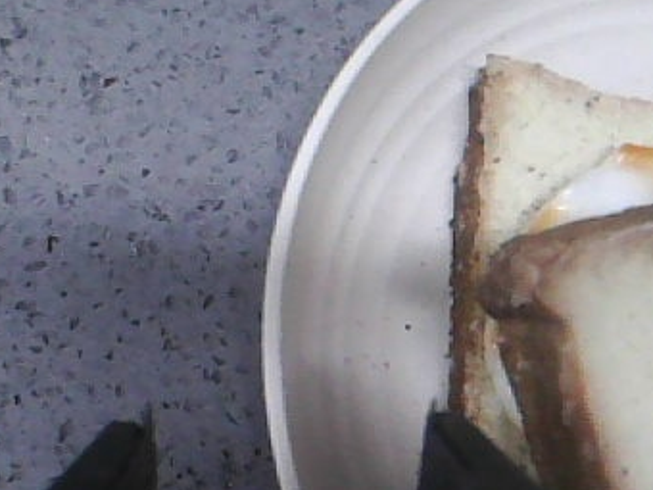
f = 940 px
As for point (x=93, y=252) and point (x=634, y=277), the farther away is point (x=93, y=252).
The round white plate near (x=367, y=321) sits 0.191 meters from the camera.
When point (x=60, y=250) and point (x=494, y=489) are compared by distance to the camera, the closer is point (x=494, y=489).
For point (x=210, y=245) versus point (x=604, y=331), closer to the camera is point (x=604, y=331).
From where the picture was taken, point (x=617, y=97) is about 0.197 meters away.
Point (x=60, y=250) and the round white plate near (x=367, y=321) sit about 0.063 meters from each other.
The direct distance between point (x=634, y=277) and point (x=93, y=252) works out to 0.102 meters.
